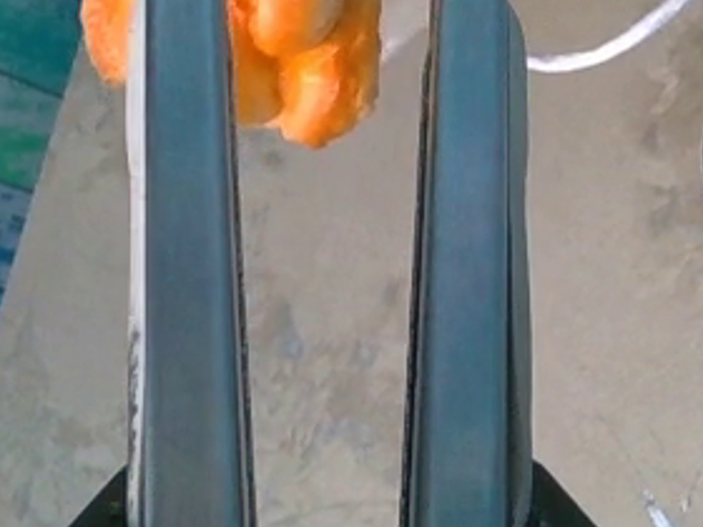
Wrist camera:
closer to camera (point [563, 186] vs point [194, 510])	Point [194, 510].
measured depth of point [656, 18]	36.4 cm.
straight-line distance point [182, 432] to point [568, 69]	34.0 cm.
point [372, 179] camera depth	45.9 cm.
